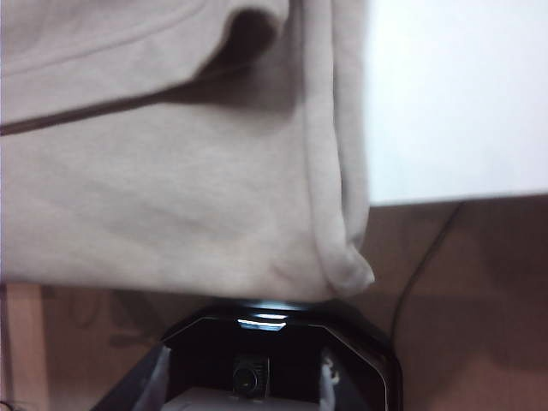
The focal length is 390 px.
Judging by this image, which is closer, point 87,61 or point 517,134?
point 517,134

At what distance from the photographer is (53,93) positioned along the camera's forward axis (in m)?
0.168

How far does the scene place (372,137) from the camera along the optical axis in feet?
0.420

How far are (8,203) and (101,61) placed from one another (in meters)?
0.077

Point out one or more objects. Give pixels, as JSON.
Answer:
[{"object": "thin cable", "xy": [424, 258]}]

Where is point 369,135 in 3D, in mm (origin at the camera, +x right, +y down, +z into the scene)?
(30, -23, 128)

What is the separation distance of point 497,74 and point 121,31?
0.454 feet

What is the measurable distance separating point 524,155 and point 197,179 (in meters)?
0.106

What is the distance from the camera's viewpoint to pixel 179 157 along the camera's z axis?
5.78 inches

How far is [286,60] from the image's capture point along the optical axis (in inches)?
5.09

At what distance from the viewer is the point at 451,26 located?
12.1 cm

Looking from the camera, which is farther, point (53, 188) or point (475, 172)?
point (53, 188)

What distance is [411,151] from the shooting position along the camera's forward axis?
124 millimetres

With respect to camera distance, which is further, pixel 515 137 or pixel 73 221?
pixel 73 221

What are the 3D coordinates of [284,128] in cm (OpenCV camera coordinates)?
(0.2, -2.6, 13.1)

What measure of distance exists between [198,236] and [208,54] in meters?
0.065

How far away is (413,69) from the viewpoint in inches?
4.90

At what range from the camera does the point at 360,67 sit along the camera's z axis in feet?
0.420
